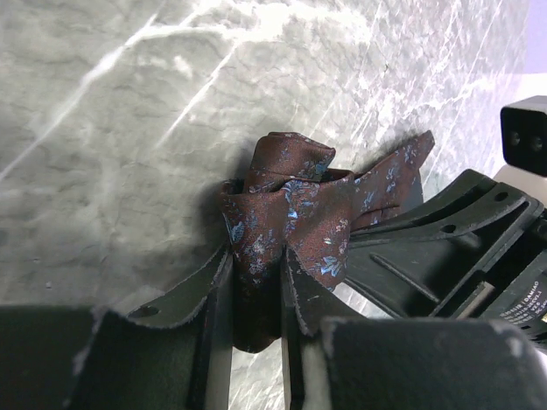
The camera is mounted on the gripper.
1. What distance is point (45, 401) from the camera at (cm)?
Somewhere near 3.1 centimeters.
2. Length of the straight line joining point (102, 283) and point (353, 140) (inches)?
My estimate is 6.9 inches.
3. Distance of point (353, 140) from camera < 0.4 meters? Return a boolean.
true
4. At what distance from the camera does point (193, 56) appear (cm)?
I'd say 12.8 centimeters.
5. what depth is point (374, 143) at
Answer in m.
Depth: 0.259 meters.
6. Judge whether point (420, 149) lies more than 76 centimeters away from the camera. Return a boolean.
false
